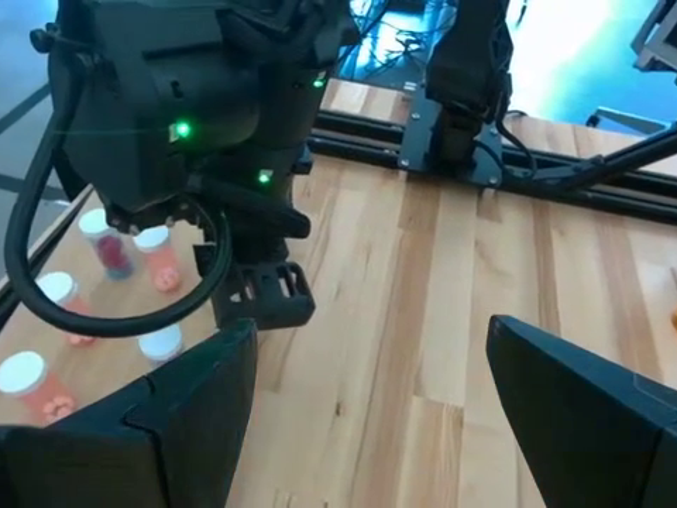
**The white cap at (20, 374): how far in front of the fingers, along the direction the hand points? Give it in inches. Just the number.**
5.2

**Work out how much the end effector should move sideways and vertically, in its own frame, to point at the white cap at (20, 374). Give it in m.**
0.195 to the left / 0.101 down

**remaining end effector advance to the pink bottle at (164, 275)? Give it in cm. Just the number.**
25.0

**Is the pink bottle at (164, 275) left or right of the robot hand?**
left

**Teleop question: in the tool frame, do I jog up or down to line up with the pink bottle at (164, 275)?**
down

